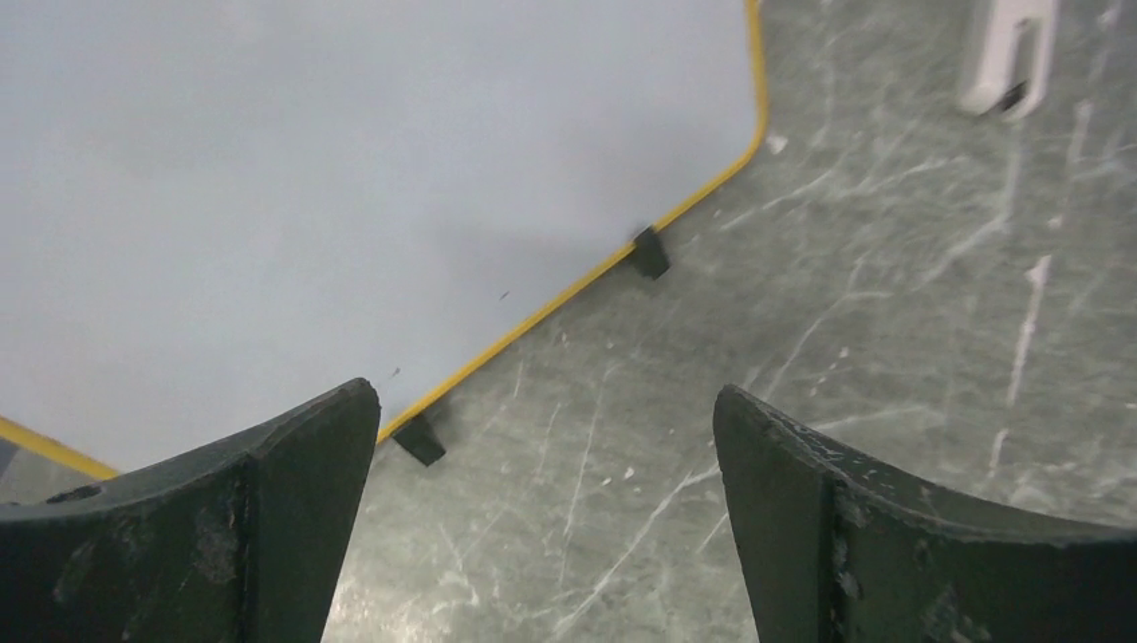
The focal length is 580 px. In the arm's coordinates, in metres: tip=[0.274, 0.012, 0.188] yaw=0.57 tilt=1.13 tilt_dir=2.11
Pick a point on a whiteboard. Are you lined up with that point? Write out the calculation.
Whiteboard: pixel (321, 181)
Going straight down, the gripper lands at: (536, 432)
Error right in the picture ≈ -0.082 m
Error up in the picture ≈ 0.082 m
Picture right, in the arm's axes = (cos(yaw), sin(yaw)) = (cos(0.57), sin(0.57)) = (0.842, 0.540)
Picture up, in the arm's axes = (-sin(yaw), cos(yaw)) = (-0.540, 0.842)
Move = error right * picture right + error up * picture up = -0.082 * (0.842, 0.540) + 0.082 * (-0.540, 0.842) = (-0.113, 0.025) m
Target = tip + move = (0.274, 0.012) + (-0.113, 0.025) = (0.161, 0.037) m
Distance to move = sqrt((-0.113)^2 + 0.025^2) = 0.116 m
Lined up (within 0.02 m)? 0.116 >= 0.02, so no
